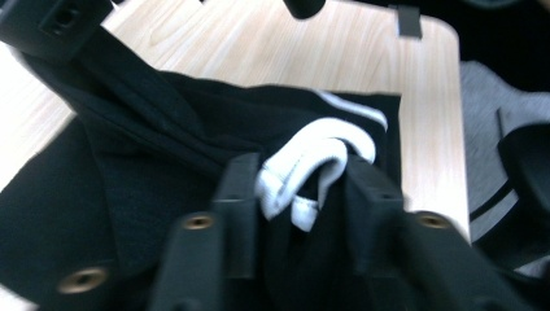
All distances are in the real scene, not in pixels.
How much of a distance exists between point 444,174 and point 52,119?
0.274 meters

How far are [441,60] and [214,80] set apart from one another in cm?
19.9

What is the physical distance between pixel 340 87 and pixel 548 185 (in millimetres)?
169

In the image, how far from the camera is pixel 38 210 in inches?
6.33

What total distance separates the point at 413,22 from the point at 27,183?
1.101 ft

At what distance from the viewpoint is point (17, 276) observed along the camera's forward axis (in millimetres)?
134

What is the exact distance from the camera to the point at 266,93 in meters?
0.211

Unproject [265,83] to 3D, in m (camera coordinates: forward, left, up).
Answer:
(0.224, 0.008, 0.058)

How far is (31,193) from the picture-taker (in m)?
0.166

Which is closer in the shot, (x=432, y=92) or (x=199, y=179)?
(x=199, y=179)

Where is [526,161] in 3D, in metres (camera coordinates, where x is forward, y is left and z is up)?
(0.218, -0.196, -0.004)

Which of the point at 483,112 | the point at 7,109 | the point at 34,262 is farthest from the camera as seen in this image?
the point at 483,112

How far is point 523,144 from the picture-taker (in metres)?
0.227

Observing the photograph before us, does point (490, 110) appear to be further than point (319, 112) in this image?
Yes

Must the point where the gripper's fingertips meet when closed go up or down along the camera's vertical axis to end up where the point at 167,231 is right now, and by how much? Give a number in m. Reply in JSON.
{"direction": "down", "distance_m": 0.035}

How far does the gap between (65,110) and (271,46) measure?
169 mm

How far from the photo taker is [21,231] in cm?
15.0

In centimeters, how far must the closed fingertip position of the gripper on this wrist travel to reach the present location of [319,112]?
9.9

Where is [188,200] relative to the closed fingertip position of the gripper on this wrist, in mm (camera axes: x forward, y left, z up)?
(55, 61, -19)

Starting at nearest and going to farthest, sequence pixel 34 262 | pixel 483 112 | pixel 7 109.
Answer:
pixel 34 262 < pixel 7 109 < pixel 483 112

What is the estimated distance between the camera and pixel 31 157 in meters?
0.182

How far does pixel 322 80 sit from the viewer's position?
0.747 feet

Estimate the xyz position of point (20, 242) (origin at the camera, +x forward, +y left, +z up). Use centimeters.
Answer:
(14.5, 13.2, -4.5)

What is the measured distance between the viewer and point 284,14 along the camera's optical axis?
0.271 m

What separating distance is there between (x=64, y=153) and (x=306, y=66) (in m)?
0.188

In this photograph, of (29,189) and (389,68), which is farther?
(389,68)

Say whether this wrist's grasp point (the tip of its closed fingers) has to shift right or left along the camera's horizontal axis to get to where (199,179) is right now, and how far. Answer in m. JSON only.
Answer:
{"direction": "left", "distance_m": 0.057}
